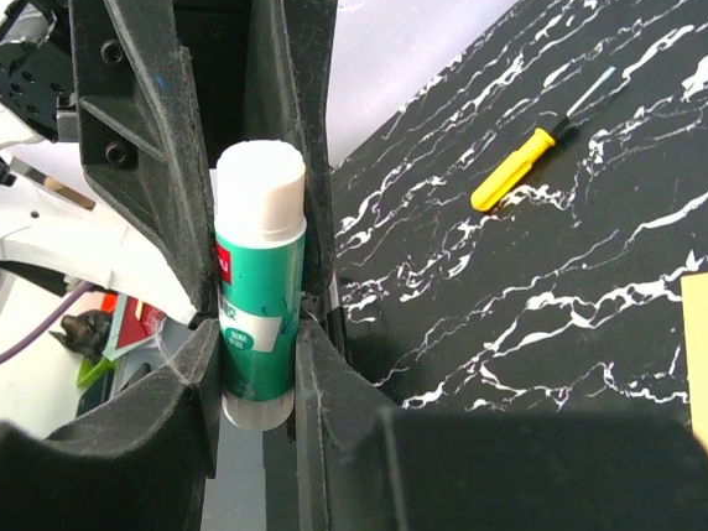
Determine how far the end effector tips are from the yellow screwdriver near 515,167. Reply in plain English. About 37.4 cm.
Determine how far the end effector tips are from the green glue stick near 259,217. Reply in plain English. About 5.3 cm.
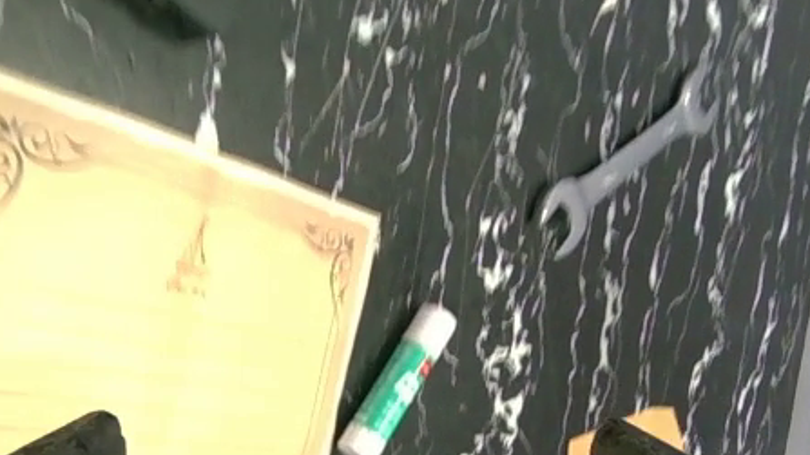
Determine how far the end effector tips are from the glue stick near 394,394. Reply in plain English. About 21.7 cm.
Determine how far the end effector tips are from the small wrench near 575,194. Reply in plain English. About 34.4 cm.
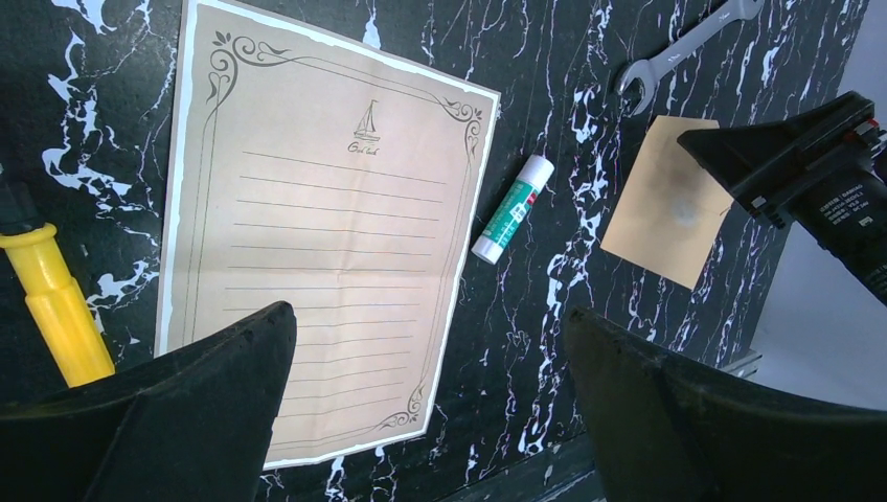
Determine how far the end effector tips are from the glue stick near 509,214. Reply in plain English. About 17.9 cm.
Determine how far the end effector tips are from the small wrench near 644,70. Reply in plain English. About 32.0 cm.
